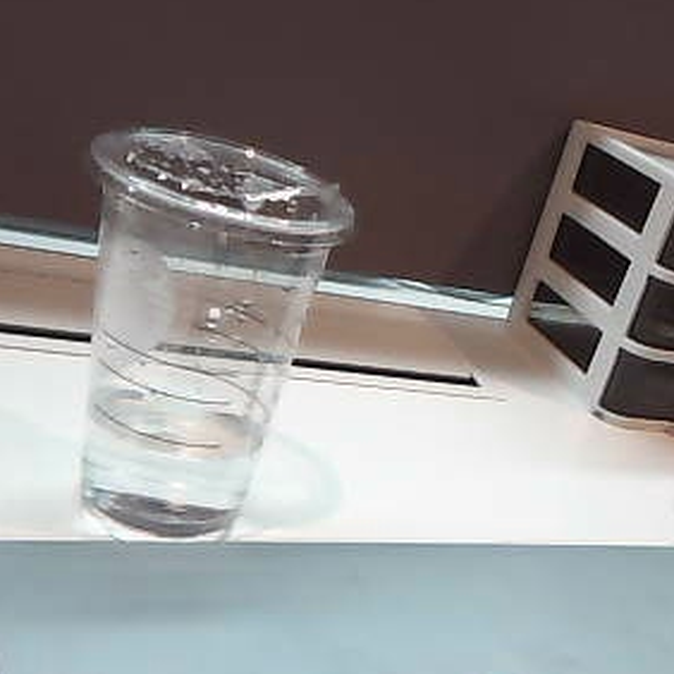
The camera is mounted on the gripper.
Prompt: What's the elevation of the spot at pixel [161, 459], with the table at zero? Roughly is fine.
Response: 39 mm.

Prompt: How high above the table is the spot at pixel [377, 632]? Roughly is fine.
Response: 21 mm.

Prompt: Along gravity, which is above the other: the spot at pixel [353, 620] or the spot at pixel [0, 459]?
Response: The spot at pixel [353, 620].

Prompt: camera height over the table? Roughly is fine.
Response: 239 mm.

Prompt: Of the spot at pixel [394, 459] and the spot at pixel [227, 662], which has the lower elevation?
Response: The spot at pixel [394, 459].

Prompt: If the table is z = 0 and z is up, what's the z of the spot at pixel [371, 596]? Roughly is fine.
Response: 21 mm.

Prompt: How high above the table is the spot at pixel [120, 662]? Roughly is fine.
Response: 22 mm.

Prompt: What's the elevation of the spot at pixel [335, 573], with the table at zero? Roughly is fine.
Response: 22 mm.

